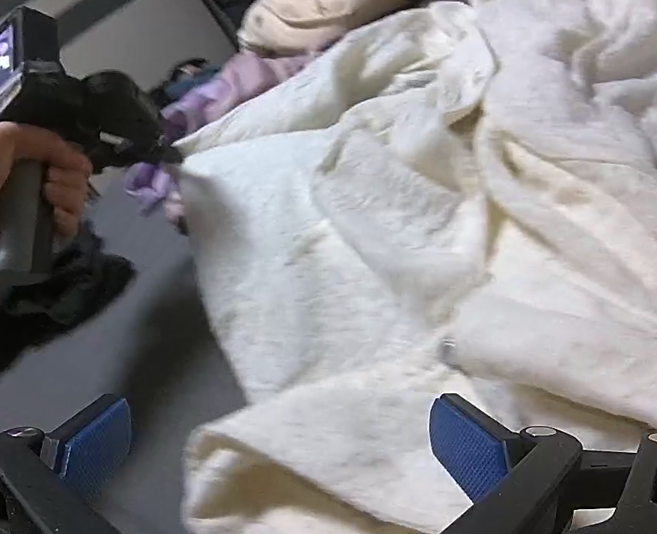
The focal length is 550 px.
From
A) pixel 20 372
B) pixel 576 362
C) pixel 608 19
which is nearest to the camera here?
pixel 576 362

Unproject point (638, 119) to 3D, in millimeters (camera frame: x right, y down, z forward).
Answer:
(182, -84, 282)

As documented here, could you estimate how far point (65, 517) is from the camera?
0.064 metres

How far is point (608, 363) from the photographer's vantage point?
0.542ft

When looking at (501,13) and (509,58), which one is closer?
(509,58)

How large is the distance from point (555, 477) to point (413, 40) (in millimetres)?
535

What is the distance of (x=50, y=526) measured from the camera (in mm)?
62

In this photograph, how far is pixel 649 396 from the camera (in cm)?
15.2

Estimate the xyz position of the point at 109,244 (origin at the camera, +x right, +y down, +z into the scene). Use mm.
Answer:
(-278, -28, 675)

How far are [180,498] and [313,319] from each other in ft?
0.396

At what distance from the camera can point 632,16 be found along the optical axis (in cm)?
34.6

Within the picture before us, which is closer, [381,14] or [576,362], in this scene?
[576,362]

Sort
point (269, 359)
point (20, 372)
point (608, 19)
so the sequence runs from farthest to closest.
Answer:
point (20, 372) > point (608, 19) > point (269, 359)

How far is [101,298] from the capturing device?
1.719 ft

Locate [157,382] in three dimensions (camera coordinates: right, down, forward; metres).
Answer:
(-0.114, 0.078, 0.360)

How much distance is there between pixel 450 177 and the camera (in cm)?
32.8

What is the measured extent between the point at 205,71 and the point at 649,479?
7.317ft

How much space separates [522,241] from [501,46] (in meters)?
0.189

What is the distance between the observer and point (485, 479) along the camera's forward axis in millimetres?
102

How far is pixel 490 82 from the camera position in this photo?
33.5 centimetres

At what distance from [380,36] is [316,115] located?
0.464 ft

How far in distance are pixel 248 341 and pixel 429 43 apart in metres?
0.379

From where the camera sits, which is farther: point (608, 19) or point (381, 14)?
point (381, 14)
